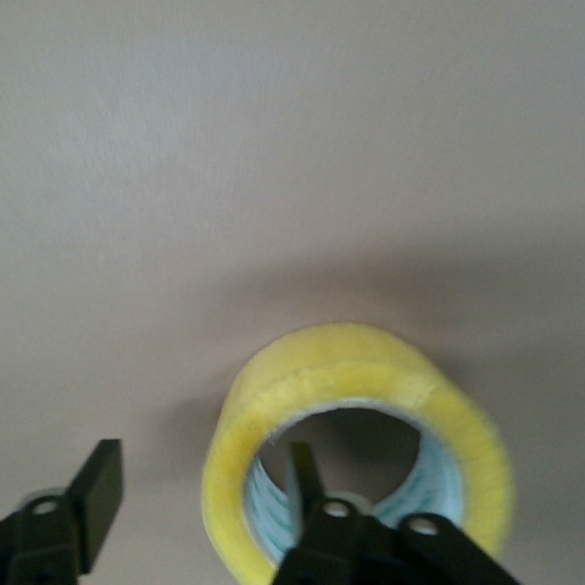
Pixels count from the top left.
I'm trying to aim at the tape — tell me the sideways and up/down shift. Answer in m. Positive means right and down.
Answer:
(0.040, -0.035)
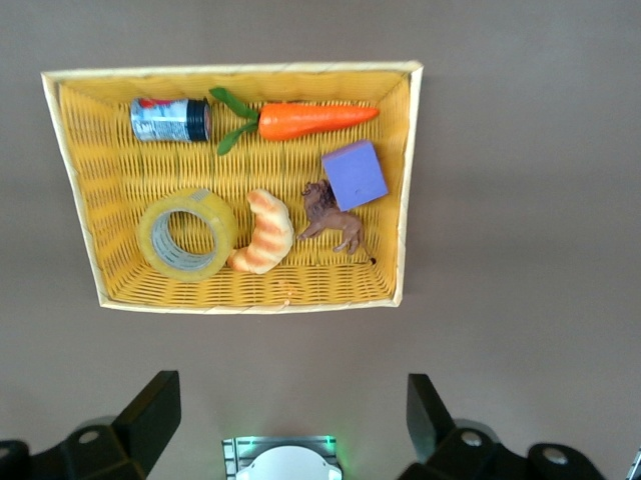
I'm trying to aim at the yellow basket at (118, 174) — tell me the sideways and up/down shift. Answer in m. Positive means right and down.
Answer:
(-0.246, -0.107)
